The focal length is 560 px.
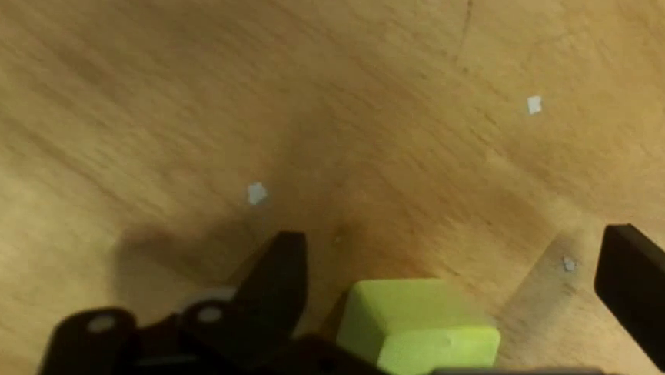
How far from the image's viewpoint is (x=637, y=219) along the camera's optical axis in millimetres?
181

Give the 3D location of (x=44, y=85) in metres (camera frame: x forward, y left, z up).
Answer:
(0.145, 0.072, 0.026)

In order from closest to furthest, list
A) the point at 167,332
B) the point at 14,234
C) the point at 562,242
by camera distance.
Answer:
the point at 167,332 → the point at 14,234 → the point at 562,242

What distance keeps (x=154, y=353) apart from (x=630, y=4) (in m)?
0.16

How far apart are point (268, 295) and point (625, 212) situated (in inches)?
4.91

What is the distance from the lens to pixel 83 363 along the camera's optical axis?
0.311 feet

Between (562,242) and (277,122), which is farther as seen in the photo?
(562,242)

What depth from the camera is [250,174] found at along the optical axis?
15.8 centimetres

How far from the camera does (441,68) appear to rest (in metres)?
0.16

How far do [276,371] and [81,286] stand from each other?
8.6 cm

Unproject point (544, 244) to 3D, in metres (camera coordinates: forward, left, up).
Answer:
(0.177, -0.068, -0.018)

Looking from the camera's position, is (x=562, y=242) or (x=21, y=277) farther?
(x=562, y=242)

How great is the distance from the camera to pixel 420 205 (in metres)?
0.17

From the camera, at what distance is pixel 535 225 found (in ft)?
0.57

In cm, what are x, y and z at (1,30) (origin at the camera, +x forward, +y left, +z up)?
(14.2, 8.1, 3.8)

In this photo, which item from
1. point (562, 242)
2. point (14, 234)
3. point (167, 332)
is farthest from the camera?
point (562, 242)

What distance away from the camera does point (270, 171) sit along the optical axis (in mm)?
158

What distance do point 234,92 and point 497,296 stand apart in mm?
102

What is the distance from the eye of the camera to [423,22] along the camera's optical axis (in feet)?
0.52

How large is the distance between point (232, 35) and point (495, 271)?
10.5 centimetres

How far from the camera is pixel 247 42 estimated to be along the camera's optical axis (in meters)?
0.15

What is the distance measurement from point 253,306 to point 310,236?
5.1cm

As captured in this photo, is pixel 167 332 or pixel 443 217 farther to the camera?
pixel 443 217
